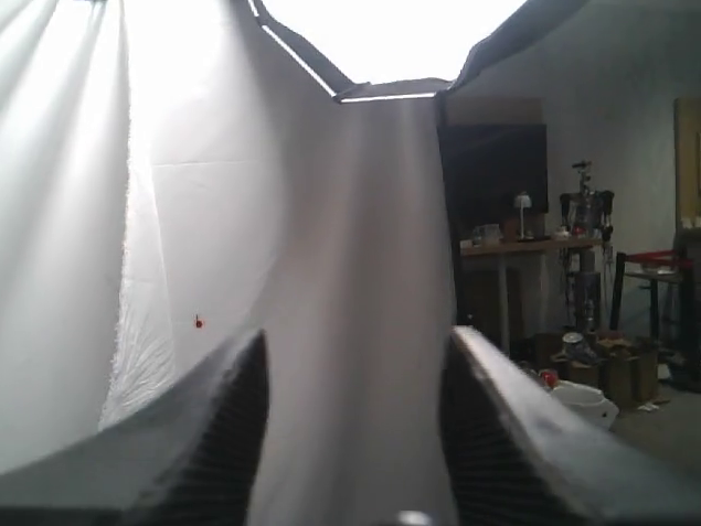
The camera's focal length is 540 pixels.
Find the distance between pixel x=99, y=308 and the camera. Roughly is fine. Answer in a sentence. As far as I can tell, pixel x=99, y=308 is 0.7 meters from the camera.
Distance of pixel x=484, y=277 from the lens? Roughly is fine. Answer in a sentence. Along the camera's viewing axis, pixel x=484, y=277 is 3.4 meters out.
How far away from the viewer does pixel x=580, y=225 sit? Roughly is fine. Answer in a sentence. From the viewpoint of this photo, pixel x=580, y=225 is 3.6 meters away.
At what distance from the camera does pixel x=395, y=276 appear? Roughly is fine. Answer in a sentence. The distance between the lens and pixel x=395, y=276 is 0.9 meters.
